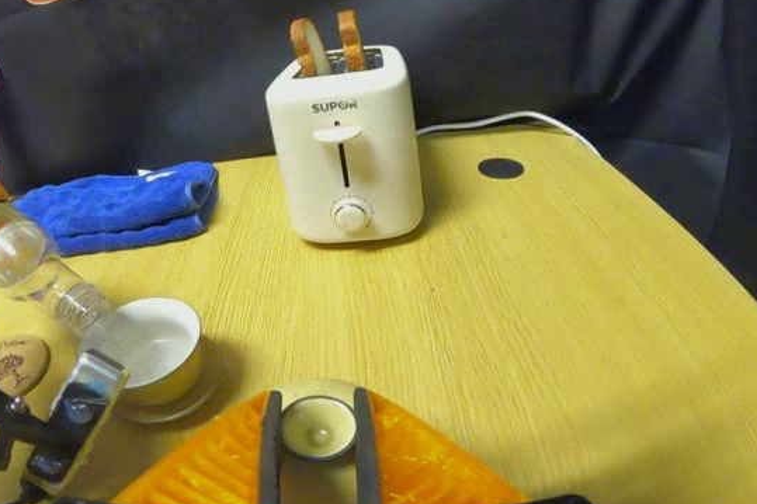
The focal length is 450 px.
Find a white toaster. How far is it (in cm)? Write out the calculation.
Pixel: (340, 114)
Opposite edges: (277, 157), (414, 136)
Size in pixels = sqrt((414 - 277)^2 + (157 - 136)^2) = 139 px
Real size ≈ 11.9 cm
Depth = focal length * real size / size in pixels = 450 * 11.9 / 139 = 38.5 cm
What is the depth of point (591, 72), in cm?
52.4
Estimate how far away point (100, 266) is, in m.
0.460
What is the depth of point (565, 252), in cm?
34.9
